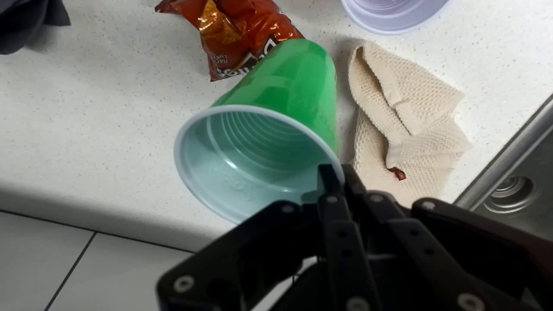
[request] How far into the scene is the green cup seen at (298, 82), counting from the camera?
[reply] Approx. 15.8 cm
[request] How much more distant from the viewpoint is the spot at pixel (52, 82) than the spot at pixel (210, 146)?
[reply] Approx. 25.9 cm
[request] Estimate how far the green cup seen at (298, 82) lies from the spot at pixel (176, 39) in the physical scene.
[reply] Approx. 29.4 cm
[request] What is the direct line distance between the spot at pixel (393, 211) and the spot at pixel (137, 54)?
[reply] Approx. 39.8 cm
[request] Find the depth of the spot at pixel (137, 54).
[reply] Approx. 40.9 cm
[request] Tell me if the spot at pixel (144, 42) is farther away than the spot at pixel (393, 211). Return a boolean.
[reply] True
